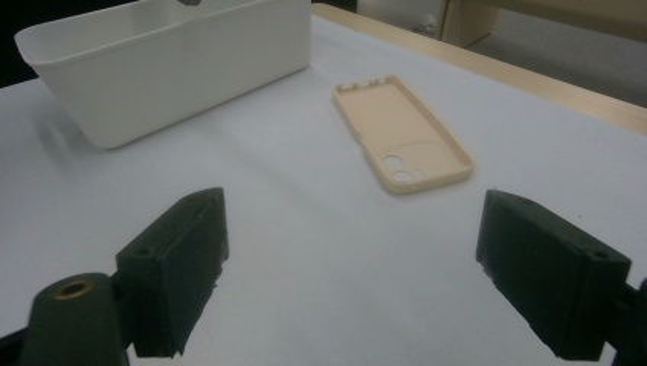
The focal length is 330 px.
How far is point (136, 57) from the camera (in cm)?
28.5
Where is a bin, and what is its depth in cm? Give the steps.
Position in the image: (173, 57)
Opposite edges: (53, 91), (310, 30)
Span in the image = sqrt((310 - 53)^2 + (91 - 30)^2) = 264 px
Actual span: about 26.0 cm
Depth = focal length * actual span / span in the image = 330 * 26.0 / 264 = 32.5 cm
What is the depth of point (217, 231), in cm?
8.9
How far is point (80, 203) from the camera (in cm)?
27.7
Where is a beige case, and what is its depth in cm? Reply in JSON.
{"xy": [403, 133], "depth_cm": 32.6}
